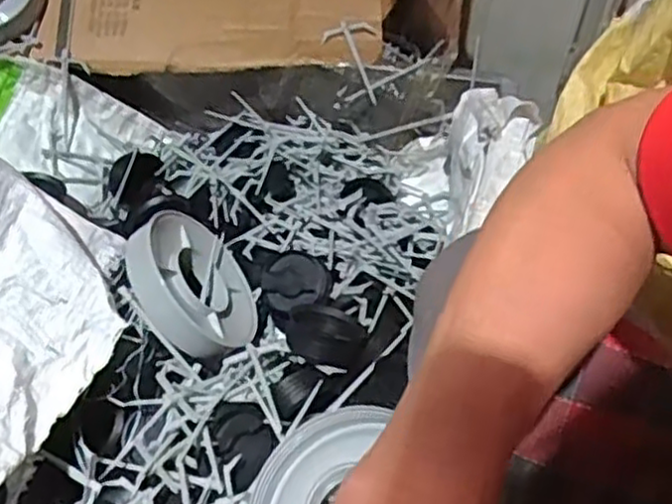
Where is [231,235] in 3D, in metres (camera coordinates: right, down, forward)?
(-0.126, -0.020, 0.888)

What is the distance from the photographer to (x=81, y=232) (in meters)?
0.723

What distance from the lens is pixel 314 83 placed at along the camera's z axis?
3.104 feet

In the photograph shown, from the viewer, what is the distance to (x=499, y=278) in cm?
30.6

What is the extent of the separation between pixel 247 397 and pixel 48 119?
1.650 ft

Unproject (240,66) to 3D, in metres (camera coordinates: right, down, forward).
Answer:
(-0.122, -0.237, 0.939)

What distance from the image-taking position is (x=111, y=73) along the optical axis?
0.951 m

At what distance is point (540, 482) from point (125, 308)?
16.42 inches

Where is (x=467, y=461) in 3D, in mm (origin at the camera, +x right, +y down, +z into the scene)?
(48, 77, 274)

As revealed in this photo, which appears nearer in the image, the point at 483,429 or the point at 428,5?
the point at 483,429

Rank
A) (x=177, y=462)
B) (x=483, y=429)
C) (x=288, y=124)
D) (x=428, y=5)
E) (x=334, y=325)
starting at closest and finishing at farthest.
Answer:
1. (x=483, y=429)
2. (x=177, y=462)
3. (x=334, y=325)
4. (x=428, y=5)
5. (x=288, y=124)

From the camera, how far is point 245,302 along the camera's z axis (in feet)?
2.611

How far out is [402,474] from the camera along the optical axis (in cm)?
27.0

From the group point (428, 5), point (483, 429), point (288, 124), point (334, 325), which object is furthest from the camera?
point (288, 124)

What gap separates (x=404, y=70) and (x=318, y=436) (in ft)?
1.739

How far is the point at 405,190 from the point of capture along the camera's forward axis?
0.965 meters

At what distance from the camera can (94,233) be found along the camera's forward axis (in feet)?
2.377

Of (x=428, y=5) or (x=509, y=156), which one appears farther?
(x=428, y=5)

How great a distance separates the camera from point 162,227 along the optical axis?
0.733 meters

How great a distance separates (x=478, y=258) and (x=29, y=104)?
31.38 inches

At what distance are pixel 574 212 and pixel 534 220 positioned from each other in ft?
0.052

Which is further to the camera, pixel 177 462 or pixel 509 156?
pixel 509 156

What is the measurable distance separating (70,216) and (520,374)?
0.559m
